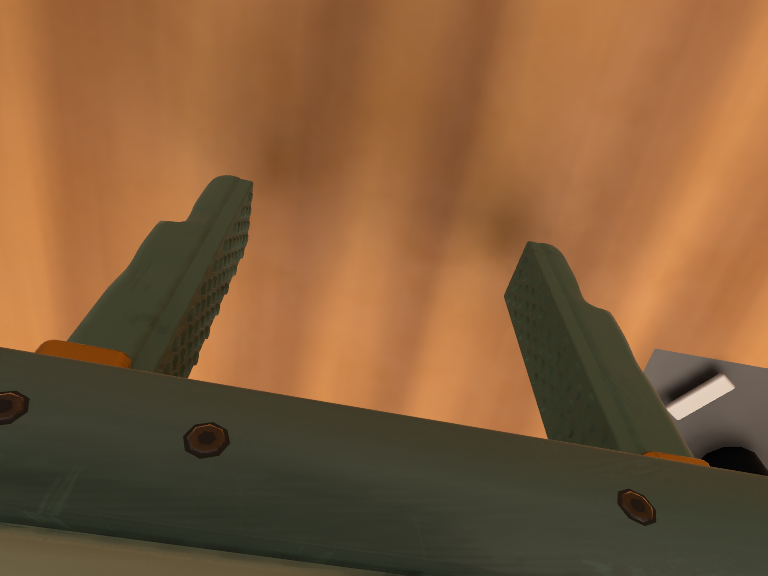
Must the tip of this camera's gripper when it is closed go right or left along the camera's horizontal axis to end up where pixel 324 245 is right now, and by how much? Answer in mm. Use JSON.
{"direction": "left", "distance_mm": 20}

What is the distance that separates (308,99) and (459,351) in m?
0.097

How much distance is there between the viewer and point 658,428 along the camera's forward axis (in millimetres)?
96

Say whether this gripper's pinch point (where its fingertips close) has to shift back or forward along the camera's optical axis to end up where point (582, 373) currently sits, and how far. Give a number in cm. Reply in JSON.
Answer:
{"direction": "back", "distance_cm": 4.4}

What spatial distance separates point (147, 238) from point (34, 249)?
0.104 m

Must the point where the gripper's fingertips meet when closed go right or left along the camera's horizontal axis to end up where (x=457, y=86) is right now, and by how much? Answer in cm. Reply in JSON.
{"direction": "right", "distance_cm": 2.0}

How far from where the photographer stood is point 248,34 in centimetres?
14.7

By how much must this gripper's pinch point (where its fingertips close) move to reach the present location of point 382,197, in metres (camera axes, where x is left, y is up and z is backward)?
(0.001, 0.015, -0.014)

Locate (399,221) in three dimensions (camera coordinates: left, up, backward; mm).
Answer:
(-5, 21, -169)

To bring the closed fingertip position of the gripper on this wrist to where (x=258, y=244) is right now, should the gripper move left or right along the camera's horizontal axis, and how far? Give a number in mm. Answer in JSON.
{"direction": "left", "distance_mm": 42}

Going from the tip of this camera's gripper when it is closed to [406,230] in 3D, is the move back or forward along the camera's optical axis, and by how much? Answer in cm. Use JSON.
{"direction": "forward", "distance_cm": 1.8}

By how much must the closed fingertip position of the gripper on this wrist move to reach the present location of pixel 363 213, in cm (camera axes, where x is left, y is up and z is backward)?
(0.7, 1.0, -1.7)

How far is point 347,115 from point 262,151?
0.028 meters

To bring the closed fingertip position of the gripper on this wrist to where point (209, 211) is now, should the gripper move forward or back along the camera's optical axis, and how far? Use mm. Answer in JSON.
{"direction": "back", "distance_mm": 29}

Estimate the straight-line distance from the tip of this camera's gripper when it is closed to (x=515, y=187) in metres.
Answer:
0.043

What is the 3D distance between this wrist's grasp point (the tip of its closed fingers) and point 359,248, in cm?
2.4

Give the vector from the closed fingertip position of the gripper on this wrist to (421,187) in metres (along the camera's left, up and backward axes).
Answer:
(-0.011, 0.017, -0.011)

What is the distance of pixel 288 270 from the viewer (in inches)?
7.11

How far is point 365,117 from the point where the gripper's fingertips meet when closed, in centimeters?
3.7

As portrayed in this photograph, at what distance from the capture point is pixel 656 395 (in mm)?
105
